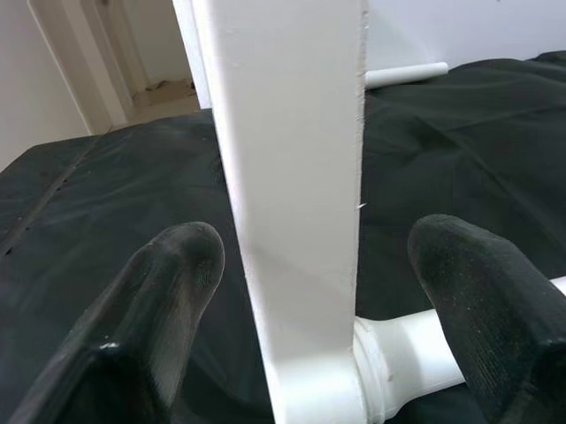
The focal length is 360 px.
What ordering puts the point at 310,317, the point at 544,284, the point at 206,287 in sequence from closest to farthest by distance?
the point at 544,284 < the point at 206,287 < the point at 310,317

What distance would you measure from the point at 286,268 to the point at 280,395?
0.062m

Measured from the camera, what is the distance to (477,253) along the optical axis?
0.073 metres

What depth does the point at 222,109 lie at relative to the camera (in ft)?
0.287

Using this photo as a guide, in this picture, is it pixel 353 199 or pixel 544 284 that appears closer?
pixel 544 284

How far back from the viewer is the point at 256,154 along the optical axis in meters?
0.094

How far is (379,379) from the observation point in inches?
6.11

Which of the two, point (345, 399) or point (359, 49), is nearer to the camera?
point (359, 49)

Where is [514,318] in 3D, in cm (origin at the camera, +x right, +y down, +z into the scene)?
(3.9, 1.8, 6.1)

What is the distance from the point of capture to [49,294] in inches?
11.90

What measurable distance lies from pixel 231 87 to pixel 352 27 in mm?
31

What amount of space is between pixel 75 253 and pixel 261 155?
32.7 cm

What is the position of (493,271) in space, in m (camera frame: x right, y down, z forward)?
(0.039, 0.011, 0.068)

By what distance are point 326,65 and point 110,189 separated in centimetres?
43.7

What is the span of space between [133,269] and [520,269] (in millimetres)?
73

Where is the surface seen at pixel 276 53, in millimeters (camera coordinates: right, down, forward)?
(-2, -36, 82)

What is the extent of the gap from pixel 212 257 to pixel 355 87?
57 millimetres

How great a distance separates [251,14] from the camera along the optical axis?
0.077 m

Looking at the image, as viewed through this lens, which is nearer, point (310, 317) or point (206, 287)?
point (206, 287)

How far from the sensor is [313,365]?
0.138 m

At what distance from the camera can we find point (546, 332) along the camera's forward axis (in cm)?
5.7

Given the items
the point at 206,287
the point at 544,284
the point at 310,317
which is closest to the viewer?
the point at 544,284

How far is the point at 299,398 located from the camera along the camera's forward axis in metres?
0.140
